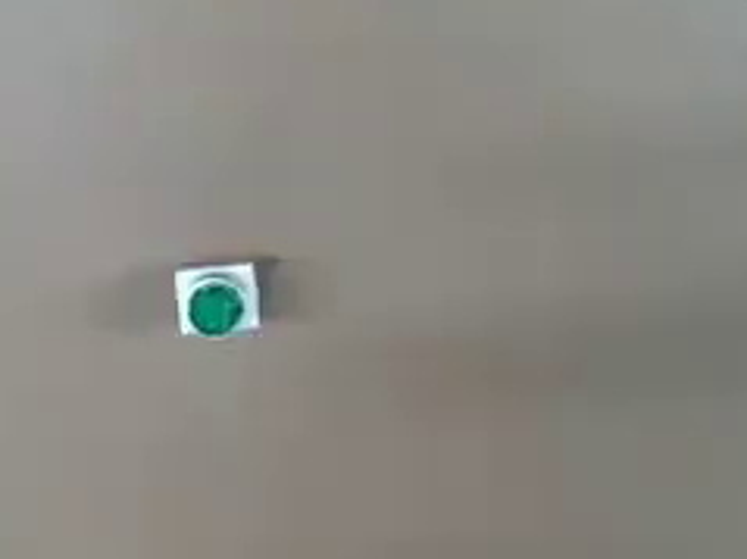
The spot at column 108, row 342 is 0.0 cm above the table.
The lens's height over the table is 59.8 cm.
